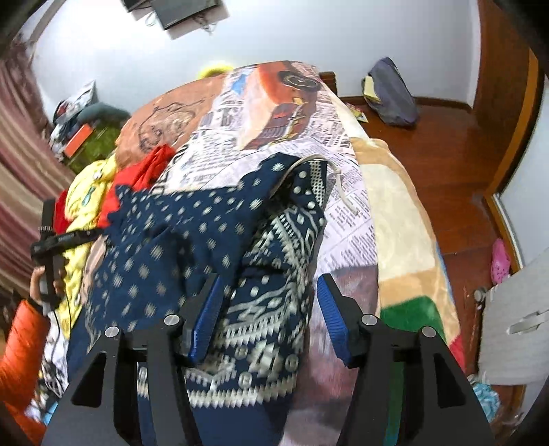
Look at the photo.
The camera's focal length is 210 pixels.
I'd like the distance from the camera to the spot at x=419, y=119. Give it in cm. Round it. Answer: 98 centimetres.
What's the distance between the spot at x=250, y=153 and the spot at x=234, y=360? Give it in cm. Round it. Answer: 30 centimetres.
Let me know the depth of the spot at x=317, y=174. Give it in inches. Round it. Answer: 9 inches.
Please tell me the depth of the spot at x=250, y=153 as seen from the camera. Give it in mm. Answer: 336 millimetres.
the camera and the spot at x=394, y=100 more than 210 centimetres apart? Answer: No.
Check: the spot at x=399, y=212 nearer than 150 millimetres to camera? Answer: No.
